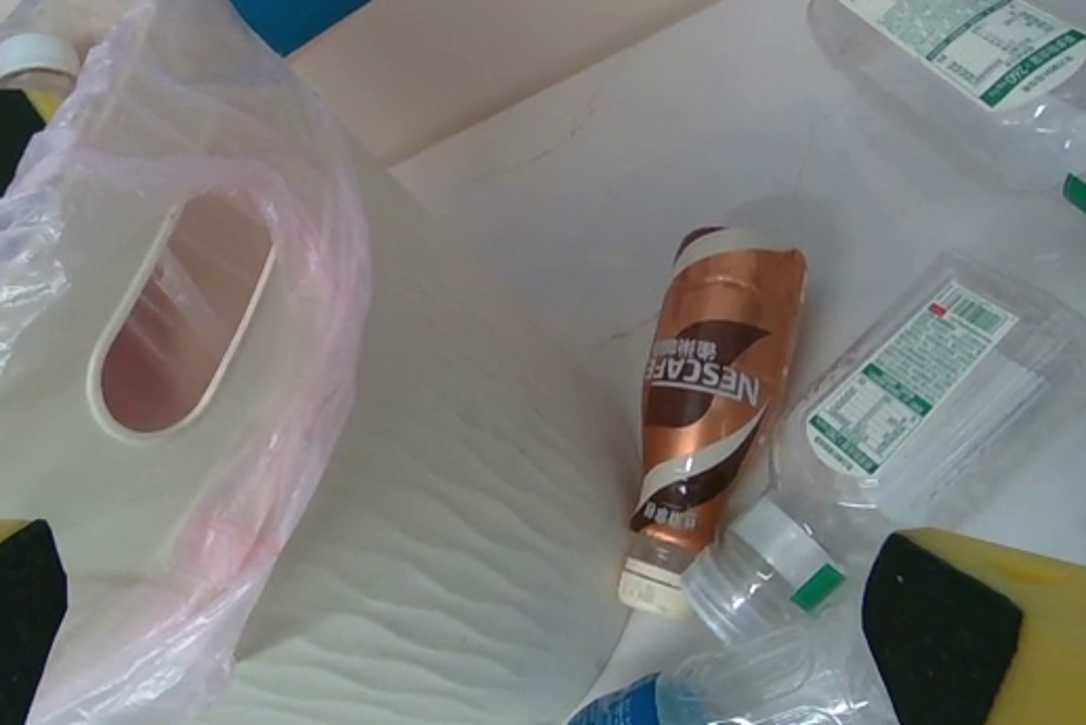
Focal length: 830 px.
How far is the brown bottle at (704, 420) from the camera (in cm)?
34.0
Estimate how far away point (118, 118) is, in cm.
17.7
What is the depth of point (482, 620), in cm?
28.8
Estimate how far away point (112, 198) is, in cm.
17.2
